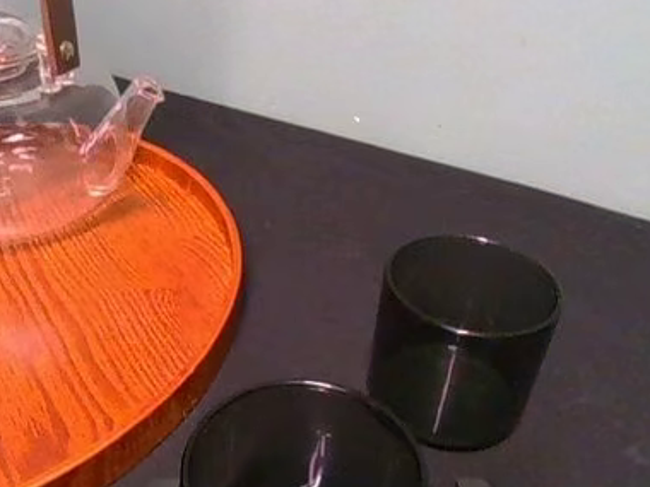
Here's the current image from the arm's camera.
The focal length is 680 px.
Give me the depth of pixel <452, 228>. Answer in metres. Roughly 0.40 metres.
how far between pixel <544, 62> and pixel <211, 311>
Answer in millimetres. They're about 259 millimetres apart.
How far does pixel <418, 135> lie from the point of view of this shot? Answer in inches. Depth: 19 inches.
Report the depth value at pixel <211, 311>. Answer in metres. Estimated at 0.32 metres.
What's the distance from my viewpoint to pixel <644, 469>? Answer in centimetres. That's 26 centimetres.
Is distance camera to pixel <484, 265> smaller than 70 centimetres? yep
